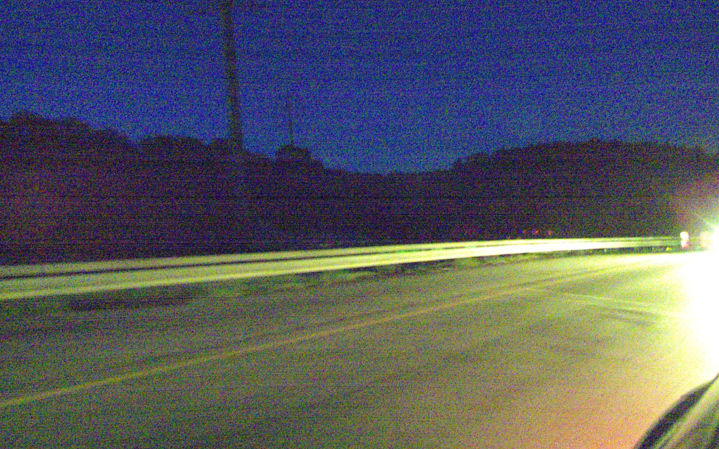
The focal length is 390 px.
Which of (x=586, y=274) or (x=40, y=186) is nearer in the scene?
(x=586, y=274)

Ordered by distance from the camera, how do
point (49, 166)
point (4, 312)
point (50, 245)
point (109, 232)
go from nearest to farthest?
point (4, 312), point (50, 245), point (109, 232), point (49, 166)

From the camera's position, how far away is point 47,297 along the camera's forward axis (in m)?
7.42

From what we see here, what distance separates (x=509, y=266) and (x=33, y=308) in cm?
1372

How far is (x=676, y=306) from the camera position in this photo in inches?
289

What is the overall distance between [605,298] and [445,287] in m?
3.29

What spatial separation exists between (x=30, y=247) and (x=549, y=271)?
42.8 meters

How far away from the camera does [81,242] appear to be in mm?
42322

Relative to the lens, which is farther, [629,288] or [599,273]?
[599,273]

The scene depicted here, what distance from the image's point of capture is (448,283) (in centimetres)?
1024

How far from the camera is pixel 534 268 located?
44.6ft

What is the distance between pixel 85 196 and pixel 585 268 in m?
88.4

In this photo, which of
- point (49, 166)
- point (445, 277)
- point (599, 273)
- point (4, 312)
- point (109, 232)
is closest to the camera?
point (4, 312)

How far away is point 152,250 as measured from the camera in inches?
1866

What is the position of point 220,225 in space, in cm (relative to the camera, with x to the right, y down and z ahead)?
(-1923, 10, 5423)

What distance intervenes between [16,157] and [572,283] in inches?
3935

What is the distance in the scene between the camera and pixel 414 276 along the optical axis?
1159 cm

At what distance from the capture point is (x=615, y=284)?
1007 cm

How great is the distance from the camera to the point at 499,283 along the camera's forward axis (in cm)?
1037

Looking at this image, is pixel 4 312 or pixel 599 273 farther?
pixel 599 273

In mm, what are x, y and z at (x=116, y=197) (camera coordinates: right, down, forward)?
(-48699, -5246, 78298)

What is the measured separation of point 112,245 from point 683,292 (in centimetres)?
4736

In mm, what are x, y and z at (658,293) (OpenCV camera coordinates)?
(6524, 1458, 8724)
